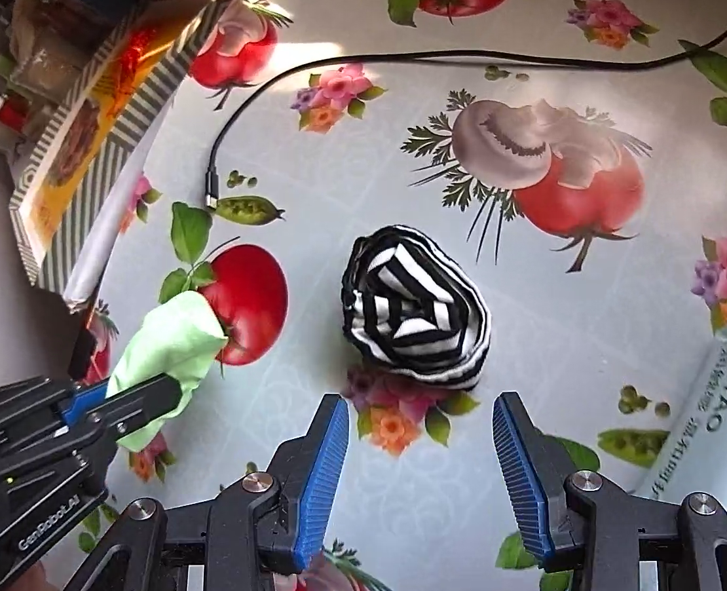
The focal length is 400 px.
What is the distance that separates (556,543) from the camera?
59 millimetres

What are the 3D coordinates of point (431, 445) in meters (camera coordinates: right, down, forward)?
(0.029, 0.066, 0.167)

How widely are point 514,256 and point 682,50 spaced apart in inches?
7.25

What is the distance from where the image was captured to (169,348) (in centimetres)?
16.4

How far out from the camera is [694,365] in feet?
0.425

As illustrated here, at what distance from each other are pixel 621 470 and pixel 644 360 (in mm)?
49

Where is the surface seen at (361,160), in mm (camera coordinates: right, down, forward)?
(-2, -73, 208)

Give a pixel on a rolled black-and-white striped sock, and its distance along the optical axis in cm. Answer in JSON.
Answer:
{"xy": [414, 313], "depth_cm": 15.8}

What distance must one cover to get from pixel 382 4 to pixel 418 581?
1.141 feet

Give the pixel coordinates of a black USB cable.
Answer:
(451,54)

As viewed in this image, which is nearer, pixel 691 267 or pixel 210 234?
pixel 691 267

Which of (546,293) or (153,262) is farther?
(153,262)

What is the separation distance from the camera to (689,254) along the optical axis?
0.456 ft

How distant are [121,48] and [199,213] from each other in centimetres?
36.0

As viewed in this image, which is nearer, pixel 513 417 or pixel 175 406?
pixel 513 417

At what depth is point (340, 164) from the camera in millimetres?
212

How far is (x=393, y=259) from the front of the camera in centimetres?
16.1

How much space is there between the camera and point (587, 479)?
0.070 m

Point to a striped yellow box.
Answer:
(85, 143)

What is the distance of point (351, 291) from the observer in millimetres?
167
